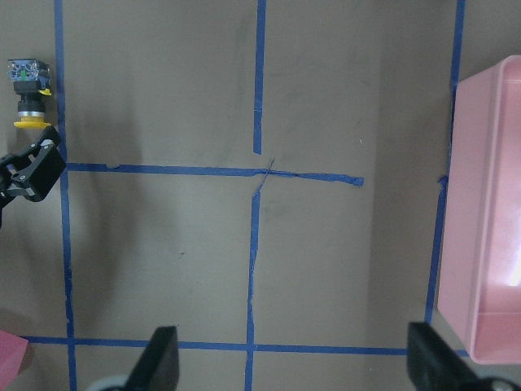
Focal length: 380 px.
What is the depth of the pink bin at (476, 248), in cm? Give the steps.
Physical span ≈ 30.9 cm
Edges: (479, 73), (479, 362)
Span in pixels = 362 - 73 = 289 px
Distance from the camera = focal length · physical span / span in pixels = 380 · 30.9 / 289 = 40.6 cm
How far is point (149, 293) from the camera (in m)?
0.50
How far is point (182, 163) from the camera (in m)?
0.47
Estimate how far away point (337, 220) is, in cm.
48.3
